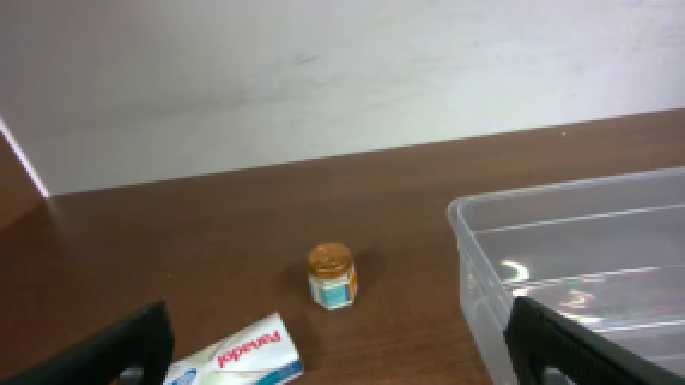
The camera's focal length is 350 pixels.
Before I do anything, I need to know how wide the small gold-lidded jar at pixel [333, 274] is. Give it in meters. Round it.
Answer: 0.04 m
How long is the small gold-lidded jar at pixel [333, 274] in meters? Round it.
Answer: 0.06 m
